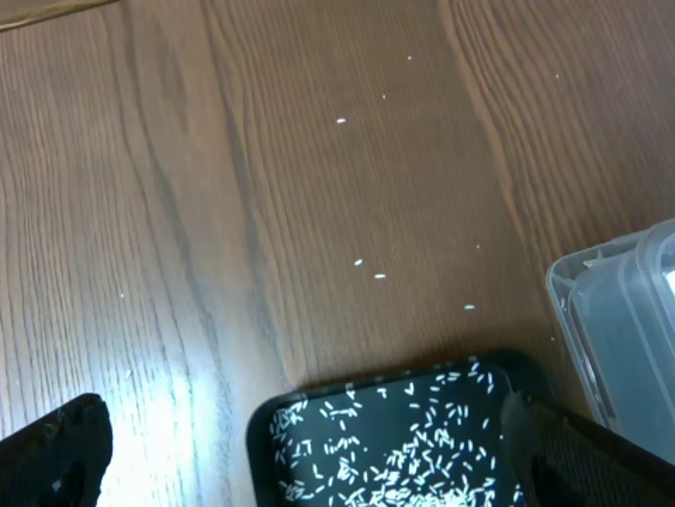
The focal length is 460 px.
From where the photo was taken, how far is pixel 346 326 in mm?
331

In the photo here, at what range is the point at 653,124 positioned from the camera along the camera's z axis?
1.211 ft

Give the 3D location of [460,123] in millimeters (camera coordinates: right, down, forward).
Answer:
(96, -102, 366)

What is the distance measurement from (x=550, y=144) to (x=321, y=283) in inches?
8.16

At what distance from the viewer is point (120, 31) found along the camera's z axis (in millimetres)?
380

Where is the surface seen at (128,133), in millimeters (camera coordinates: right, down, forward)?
(-171, -98, 360)

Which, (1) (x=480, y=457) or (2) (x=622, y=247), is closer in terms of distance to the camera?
(1) (x=480, y=457)

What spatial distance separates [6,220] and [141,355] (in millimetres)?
159

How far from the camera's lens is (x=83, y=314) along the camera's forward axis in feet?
1.078

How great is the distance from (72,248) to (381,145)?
10.01 inches

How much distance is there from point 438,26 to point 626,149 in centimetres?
17.7

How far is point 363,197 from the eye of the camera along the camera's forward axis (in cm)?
35.2

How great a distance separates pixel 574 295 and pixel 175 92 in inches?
13.49

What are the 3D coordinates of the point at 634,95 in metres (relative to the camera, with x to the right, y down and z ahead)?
(0.233, -0.124, 0.374)

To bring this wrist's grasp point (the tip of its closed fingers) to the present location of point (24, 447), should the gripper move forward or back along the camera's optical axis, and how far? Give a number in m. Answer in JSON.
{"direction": "back", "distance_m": 0.026}

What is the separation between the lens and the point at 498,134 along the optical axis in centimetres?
36.5

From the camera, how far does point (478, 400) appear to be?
31.8cm

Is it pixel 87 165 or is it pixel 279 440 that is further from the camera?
pixel 87 165

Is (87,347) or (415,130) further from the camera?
(415,130)

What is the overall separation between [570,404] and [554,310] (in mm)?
64

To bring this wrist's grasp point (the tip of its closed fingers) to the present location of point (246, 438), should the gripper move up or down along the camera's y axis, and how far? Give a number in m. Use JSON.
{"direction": "down", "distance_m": 0.091}

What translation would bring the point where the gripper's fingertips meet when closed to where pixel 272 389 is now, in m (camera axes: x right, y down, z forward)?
(-0.038, 0.062, 0.226)

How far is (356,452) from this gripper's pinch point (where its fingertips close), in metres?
0.238

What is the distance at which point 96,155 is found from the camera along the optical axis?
1.167ft

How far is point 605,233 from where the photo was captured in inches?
13.76
